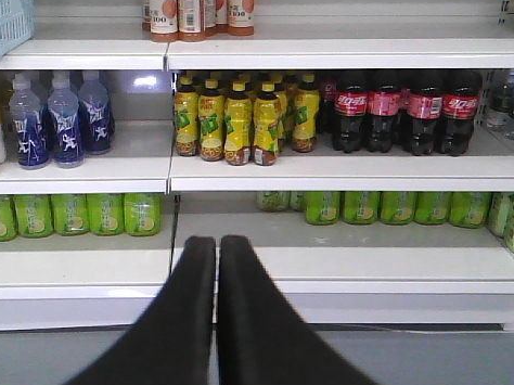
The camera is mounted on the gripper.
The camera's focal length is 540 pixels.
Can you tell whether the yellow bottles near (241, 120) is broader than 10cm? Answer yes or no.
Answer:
No
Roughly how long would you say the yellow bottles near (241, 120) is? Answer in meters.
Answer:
Approx. 0.209m
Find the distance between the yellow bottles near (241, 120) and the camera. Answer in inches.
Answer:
Approx. 50.2in
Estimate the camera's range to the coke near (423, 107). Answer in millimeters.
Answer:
Approx. 1324mm
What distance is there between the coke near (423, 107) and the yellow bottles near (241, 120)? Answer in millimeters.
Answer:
Approx. 454mm
